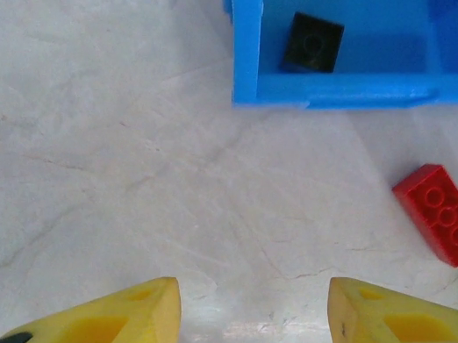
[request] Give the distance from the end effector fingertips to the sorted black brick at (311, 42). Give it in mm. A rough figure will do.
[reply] About 168 mm.
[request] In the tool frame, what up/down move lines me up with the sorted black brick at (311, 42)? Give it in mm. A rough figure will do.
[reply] 48 mm up.
